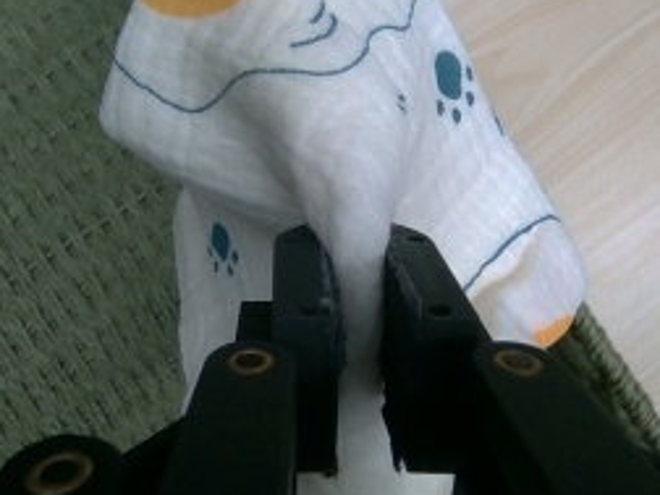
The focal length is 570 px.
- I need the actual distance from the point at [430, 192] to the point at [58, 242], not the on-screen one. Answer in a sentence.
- The direct distance between the point at [430, 192] and the point at [58, 242] works out to 20.3 cm.
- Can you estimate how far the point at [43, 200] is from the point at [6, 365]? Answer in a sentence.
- Going straight from the point at [6, 365] to the point at [43, 200] covers 8.2 cm.
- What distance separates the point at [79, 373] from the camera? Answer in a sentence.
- Seen from the camera, the point at [79, 373] lies at a depth of 26.9 cm.
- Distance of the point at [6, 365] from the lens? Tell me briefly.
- The point at [6, 365] is at a depth of 26.6 cm.
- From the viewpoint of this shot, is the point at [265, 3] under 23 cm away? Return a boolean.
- True
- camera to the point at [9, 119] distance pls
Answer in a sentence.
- The distance between the lens and the point at [9, 119] is 26.6 cm.
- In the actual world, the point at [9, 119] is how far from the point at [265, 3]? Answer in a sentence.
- Between the point at [9, 119] and the point at [265, 3], the distance is 21.3 cm.
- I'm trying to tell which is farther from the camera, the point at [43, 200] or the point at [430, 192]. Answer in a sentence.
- From the camera's viewpoint, the farther of the point at [43, 200] and the point at [430, 192] is the point at [43, 200].
